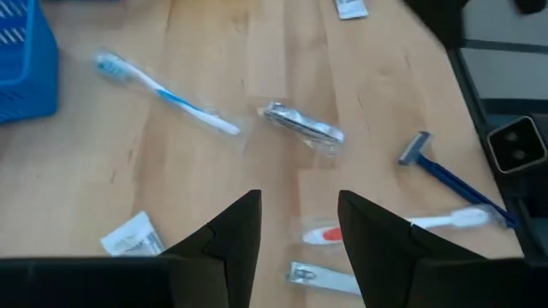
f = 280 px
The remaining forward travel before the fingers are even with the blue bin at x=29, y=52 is 127 mm.
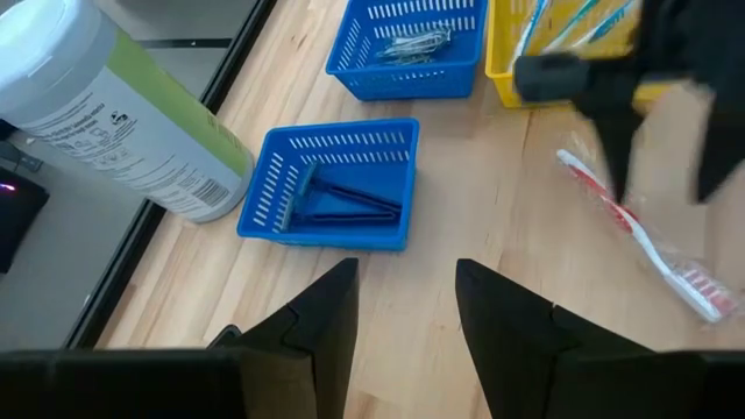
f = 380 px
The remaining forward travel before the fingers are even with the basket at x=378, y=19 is 380 mm.
